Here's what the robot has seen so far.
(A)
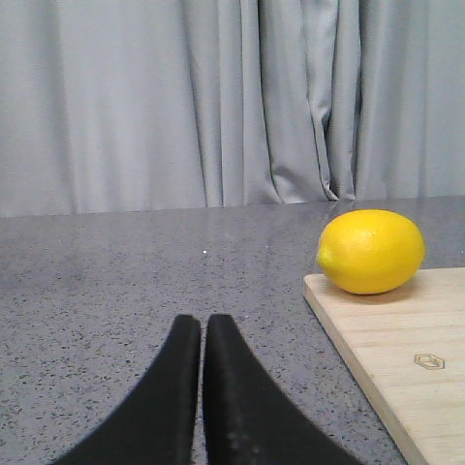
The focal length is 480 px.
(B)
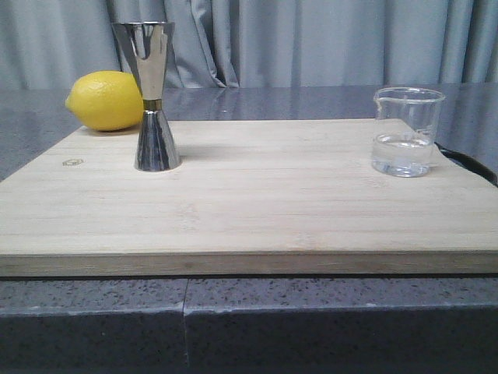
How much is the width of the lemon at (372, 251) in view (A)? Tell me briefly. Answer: 7.9 cm wide.
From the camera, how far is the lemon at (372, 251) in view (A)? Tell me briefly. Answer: Roughly 34.1 cm from the viewpoint.
